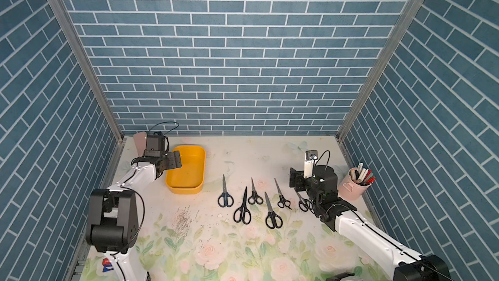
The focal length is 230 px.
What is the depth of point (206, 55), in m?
0.933
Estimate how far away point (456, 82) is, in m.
0.656
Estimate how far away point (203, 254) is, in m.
0.852
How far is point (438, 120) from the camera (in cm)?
71.2
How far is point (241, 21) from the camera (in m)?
0.837
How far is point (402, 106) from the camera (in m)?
0.853
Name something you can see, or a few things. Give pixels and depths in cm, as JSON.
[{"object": "black scissors", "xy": [273, 221], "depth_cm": 93.0}, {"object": "dark blue handled scissors", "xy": [225, 199], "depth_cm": 99.1}, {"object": "large black scissors", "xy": [243, 214], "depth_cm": 94.8}, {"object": "pens in cup", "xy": [364, 176], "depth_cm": 95.5}]
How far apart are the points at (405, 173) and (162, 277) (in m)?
0.938
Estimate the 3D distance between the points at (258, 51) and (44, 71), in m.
0.746
